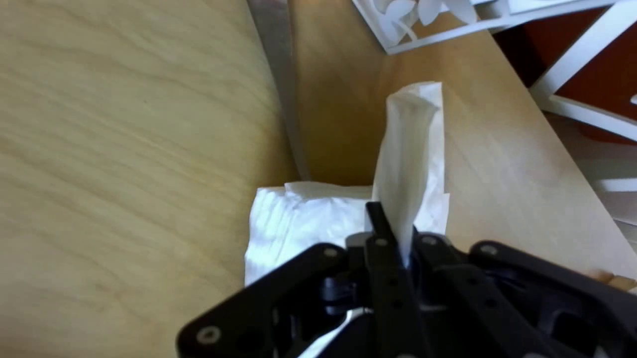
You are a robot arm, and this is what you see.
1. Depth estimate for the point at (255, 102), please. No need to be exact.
The depth is 20cm.
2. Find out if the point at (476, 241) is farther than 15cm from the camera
Yes.
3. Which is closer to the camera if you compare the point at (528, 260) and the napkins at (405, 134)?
That would be the point at (528, 260).
